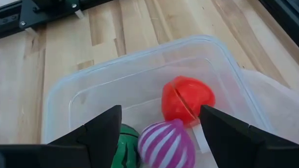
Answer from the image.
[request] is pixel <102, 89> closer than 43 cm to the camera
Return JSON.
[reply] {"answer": true}
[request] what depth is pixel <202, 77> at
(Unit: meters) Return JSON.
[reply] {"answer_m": 0.218}
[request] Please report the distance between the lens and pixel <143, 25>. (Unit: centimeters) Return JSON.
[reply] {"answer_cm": 28.3}
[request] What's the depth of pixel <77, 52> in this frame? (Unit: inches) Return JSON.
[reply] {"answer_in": 11.1}
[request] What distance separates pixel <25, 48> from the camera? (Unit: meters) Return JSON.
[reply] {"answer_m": 0.313}
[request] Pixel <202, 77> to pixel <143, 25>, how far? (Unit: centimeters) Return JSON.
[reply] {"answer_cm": 14.3}
